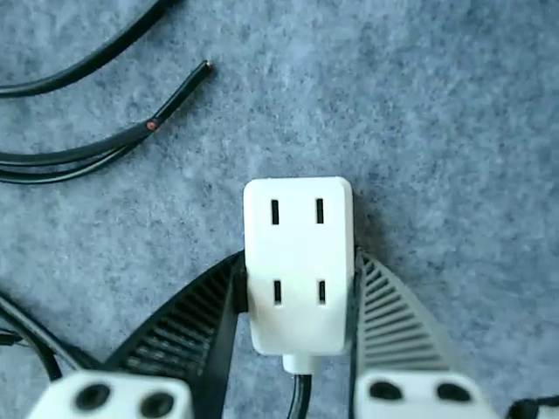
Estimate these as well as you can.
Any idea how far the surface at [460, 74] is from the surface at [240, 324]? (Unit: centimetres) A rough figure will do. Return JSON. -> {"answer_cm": 11}
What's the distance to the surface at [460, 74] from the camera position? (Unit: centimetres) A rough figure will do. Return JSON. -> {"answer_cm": 10}
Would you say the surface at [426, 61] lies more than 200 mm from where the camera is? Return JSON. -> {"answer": false}
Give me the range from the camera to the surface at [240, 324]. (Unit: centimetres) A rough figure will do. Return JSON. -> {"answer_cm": 14}
